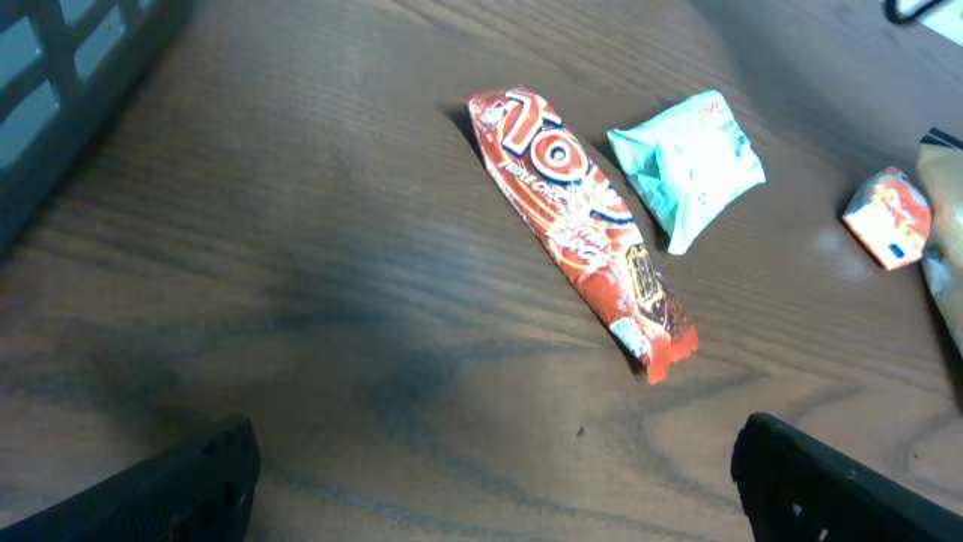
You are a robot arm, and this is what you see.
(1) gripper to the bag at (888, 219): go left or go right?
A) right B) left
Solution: A) right
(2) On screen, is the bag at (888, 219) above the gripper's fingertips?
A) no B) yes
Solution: B) yes
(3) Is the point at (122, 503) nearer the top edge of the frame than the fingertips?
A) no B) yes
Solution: A) no
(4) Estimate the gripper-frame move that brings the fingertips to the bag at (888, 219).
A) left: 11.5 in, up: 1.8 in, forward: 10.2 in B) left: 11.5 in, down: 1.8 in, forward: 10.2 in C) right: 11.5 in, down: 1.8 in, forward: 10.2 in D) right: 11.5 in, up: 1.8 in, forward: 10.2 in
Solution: C) right: 11.5 in, down: 1.8 in, forward: 10.2 in
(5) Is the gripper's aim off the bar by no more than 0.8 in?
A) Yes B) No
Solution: B) No
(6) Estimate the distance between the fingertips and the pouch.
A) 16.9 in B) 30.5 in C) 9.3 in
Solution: C) 9.3 in
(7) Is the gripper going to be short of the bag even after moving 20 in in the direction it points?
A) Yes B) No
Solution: B) No
